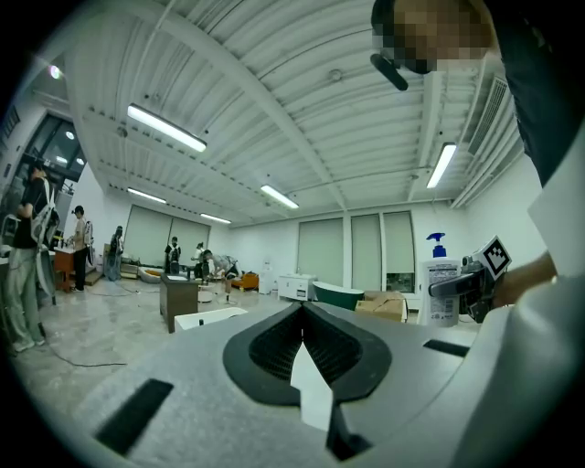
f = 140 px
[request] Where along the depth axis is the point at (347, 279), counting from the camera?
a) 12.29 meters b) 6.60 meters c) 3.54 meters
[reply] c
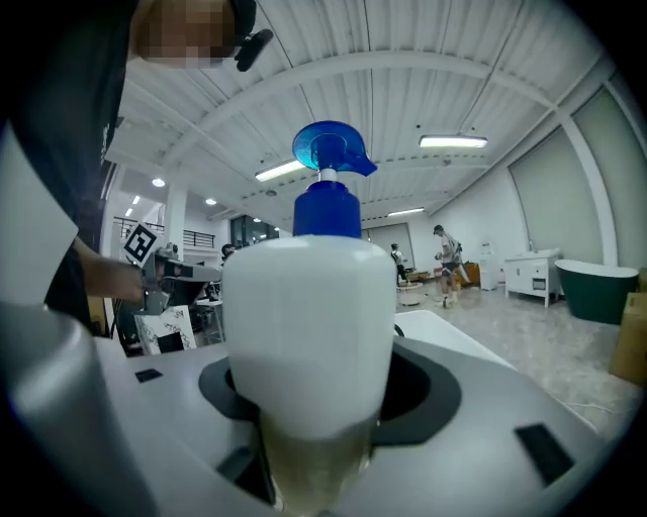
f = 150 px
[request] Where along the depth axis is the point at (198, 333), counting from the camera?
a) 6.18 meters b) 11.29 meters c) 3.38 meters d) 1.85 meters
[reply] d
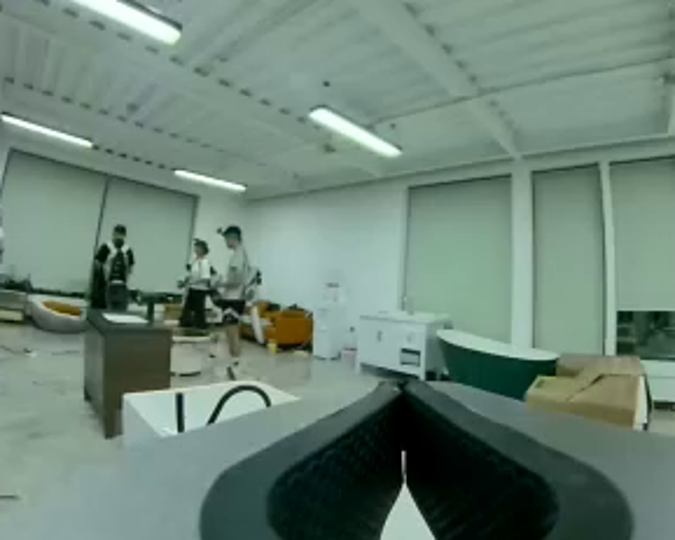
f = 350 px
[request] Where along the depth axis is the point at (269, 52), counting from the camera?
a) 2.47 meters b) 4.79 meters c) 18.04 meters d) 9.30 meters
[reply] a
